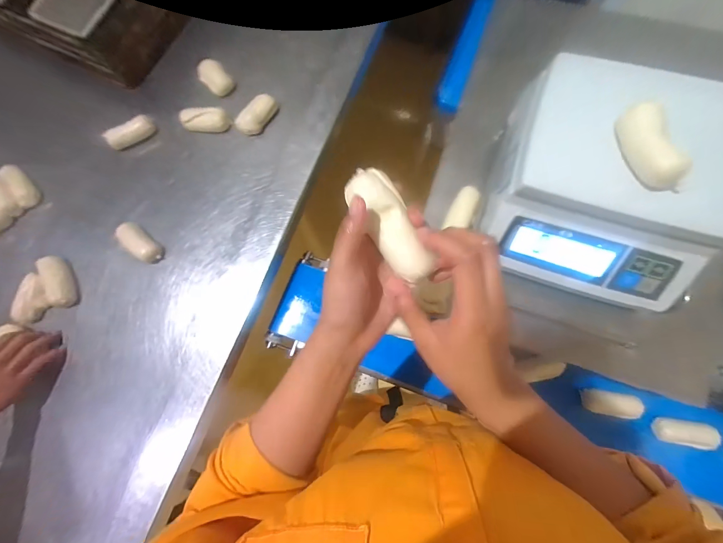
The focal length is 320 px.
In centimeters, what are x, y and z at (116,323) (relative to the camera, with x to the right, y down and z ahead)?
(-44.3, 9.4, 57.3)

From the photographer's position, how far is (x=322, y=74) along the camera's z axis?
64.0cm

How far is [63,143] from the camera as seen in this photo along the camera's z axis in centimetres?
63.5

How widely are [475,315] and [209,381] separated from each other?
0.509 meters

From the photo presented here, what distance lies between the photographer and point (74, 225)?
0.590m

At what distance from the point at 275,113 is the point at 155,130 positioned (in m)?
0.244

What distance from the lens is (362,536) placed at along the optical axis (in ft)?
0.600

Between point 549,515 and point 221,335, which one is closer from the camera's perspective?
point 549,515

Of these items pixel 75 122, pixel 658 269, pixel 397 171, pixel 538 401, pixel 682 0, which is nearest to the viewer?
pixel 538 401

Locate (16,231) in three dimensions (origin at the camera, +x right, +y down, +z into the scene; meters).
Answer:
(-0.677, -0.078, 0.621)

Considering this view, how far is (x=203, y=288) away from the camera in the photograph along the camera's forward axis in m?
0.571

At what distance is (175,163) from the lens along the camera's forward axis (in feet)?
2.141

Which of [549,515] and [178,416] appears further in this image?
[178,416]

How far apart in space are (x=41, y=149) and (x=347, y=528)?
86.0cm

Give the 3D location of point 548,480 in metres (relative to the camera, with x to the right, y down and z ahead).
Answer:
(0.137, 0.152, 0.231)

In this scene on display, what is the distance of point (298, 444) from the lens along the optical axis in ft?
0.908

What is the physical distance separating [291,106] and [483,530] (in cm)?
67.7

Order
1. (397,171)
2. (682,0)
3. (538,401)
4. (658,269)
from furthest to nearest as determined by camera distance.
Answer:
(397,171)
(682,0)
(658,269)
(538,401)

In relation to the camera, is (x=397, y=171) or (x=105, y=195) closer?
(x=105, y=195)

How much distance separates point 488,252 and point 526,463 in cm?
16.6

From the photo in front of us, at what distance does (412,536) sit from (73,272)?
720 millimetres

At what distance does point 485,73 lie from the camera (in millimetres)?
520

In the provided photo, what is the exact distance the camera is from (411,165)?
1310 mm
